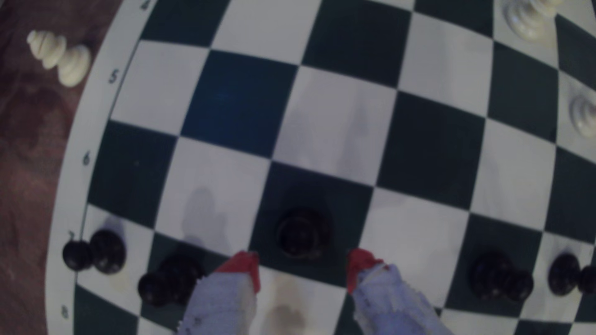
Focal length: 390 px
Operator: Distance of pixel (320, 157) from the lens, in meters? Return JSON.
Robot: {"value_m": 0.134}
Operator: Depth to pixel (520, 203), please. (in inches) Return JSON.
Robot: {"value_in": 5.1}
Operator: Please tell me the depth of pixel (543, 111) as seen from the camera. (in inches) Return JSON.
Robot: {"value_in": 5.2}
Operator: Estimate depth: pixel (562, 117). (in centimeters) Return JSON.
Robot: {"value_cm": 13.2}
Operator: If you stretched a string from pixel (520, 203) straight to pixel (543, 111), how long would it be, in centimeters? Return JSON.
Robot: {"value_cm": 4.2}
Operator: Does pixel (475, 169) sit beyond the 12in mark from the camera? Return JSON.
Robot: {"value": false}
